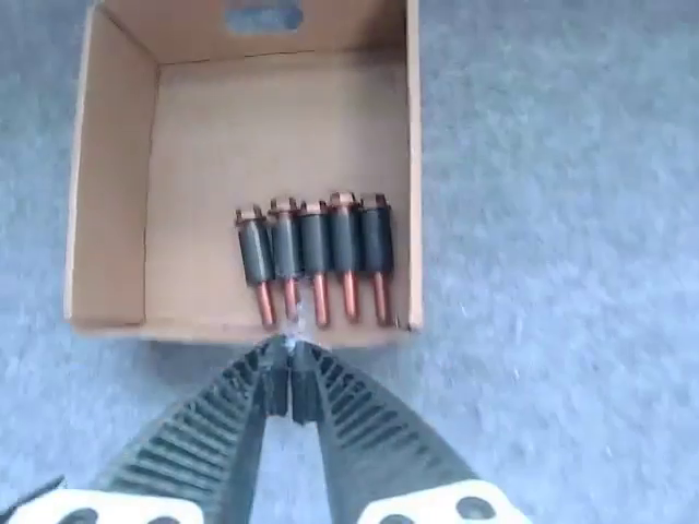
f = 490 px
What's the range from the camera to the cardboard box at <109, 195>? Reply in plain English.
The distance from the camera to the cardboard box at <109, 195> is 0.291 m.

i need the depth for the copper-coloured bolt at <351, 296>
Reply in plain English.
From the lens, the copper-coloured bolt at <351, 296> is about 0.296 m away.

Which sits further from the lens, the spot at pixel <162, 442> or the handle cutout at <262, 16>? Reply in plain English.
As for the handle cutout at <262, 16> and the spot at pixel <162, 442>, the farther away is the handle cutout at <262, 16>.

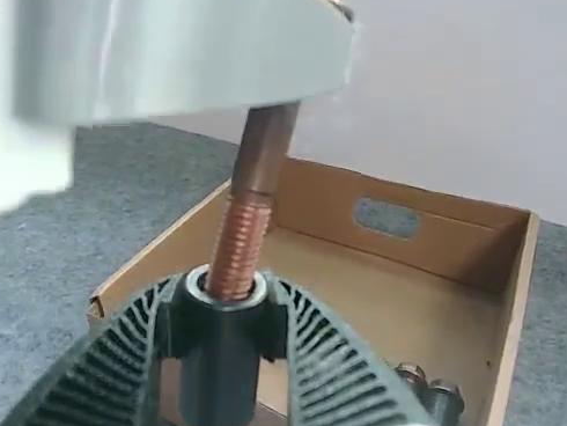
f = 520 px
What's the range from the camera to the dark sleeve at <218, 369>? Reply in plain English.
The distance from the camera to the dark sleeve at <218, 369> is 0.114 m.

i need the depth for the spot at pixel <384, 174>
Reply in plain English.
From the lens, the spot at pixel <384, 174> is about 0.483 m away.

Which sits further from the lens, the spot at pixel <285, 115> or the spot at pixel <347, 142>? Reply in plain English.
As for the spot at pixel <347, 142> and the spot at pixel <285, 115>, the farther away is the spot at pixel <347, 142>.

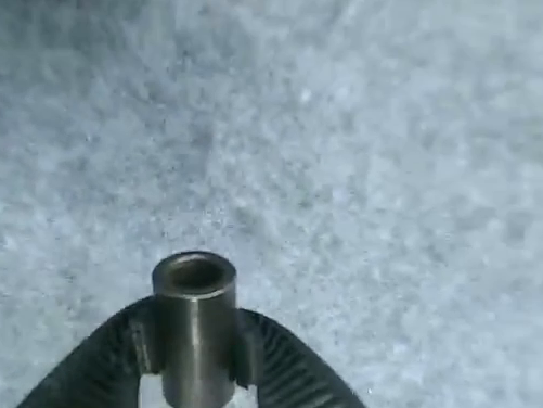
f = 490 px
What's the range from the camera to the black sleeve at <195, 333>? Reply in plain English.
The distance from the camera to the black sleeve at <195, 333> is 0.105 m.

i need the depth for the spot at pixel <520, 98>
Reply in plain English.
From the lens, the spot at pixel <520, 98> is about 0.159 m away.

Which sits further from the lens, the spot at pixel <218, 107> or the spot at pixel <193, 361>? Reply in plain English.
As for the spot at pixel <193, 361> and the spot at pixel <218, 107>, the farther away is the spot at pixel <218, 107>.

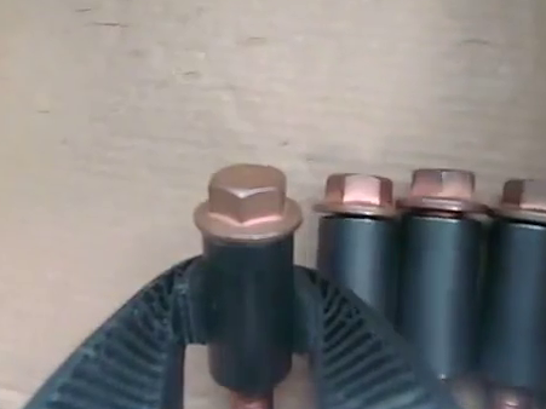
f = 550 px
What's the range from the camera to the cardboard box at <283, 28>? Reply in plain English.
The distance from the camera to the cardboard box at <283, 28> is 0.159 m.

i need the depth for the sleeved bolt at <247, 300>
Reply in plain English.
From the lens, the sleeved bolt at <247, 300> is about 0.111 m away.

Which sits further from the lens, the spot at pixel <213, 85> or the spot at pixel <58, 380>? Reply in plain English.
As for the spot at pixel <58, 380> and the spot at pixel <213, 85>, the farther away is the spot at pixel <213, 85>.

